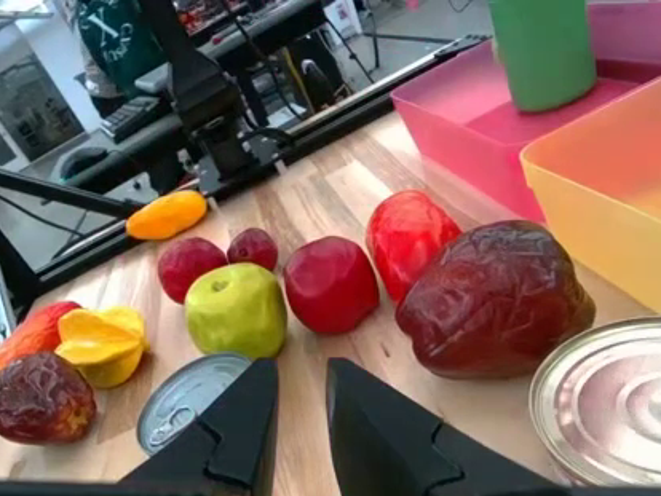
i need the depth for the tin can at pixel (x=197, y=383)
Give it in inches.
~13.6 in.
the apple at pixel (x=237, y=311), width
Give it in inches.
~2.8 in.
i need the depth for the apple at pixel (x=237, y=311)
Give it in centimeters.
~35.6 cm.
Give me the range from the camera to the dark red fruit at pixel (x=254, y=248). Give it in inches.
~18.8 in.
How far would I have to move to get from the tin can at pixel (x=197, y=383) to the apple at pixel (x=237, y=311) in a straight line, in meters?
~0.055 m.
